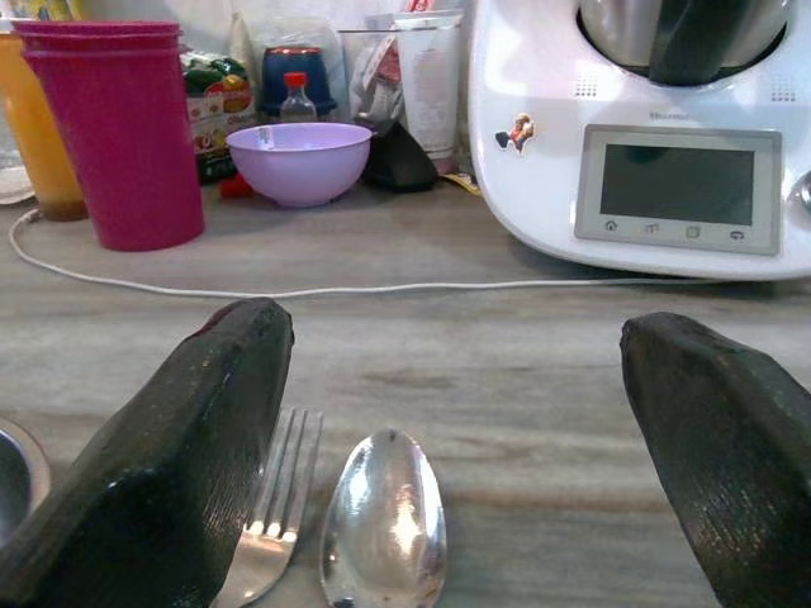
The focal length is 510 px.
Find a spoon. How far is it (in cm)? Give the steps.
Location: (382, 519)
Edge pixels: (325, 518), (444, 518)
Span in pixels = 444 - 325 = 119 px
Real span ~ 4.0 cm
Distance from the camera = focal length * real span / span in pixels = 510 * 4.0 / 119 = 17.1 cm
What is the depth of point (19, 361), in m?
0.274
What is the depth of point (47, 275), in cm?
37.2
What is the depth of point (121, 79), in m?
0.352
